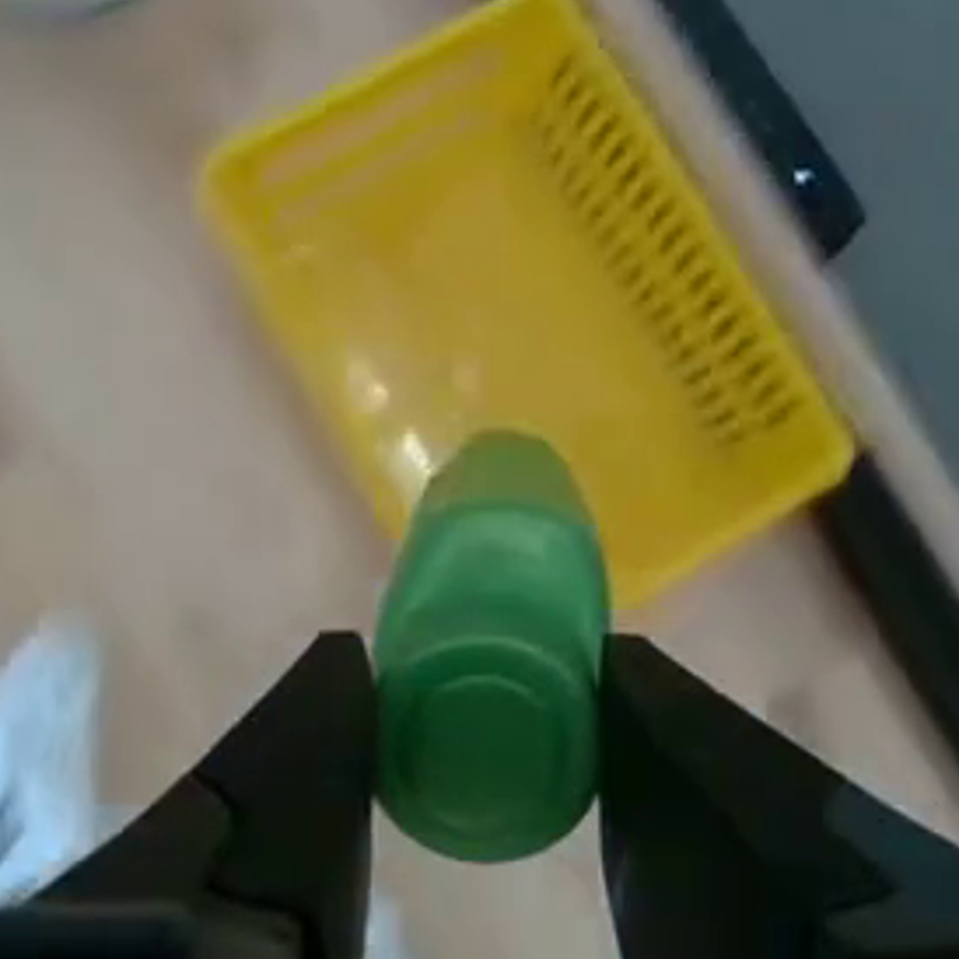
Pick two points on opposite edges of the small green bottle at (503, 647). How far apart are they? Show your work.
Real size ≈ 2.1 cm
Endpoints: (376, 640), (603, 653)
Size in pixels = sqrt((603 - 376)^2 + (653 - 640)^2) = 227 px
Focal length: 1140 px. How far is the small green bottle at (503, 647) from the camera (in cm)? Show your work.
Distance from the camera = focal length * real size / size in pixels = 1140 * 2.1 / 227 = 10.5 cm
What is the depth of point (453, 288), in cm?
34.3
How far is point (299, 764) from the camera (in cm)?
7.6
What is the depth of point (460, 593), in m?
0.105
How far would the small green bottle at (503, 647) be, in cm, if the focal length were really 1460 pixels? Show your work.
Distance from the camera = focal length * real size / size in pixels = 1460 * 2.1 / 227 = 13.5 cm
